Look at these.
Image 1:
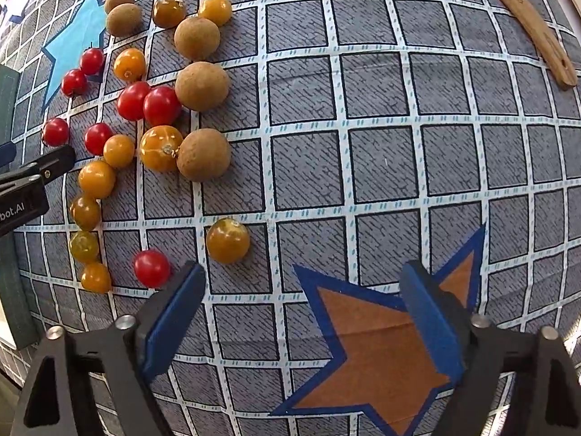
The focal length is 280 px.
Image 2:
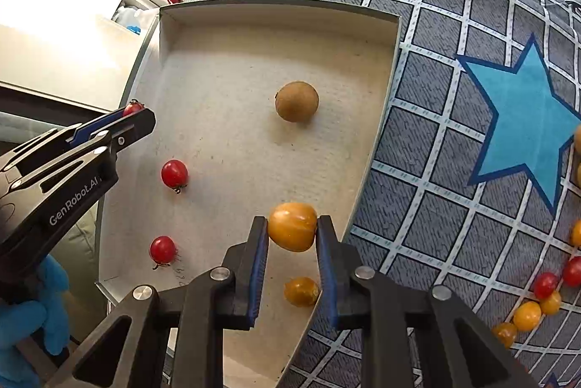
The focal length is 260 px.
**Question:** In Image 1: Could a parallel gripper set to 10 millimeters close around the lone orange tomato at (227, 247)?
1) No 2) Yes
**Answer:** 1

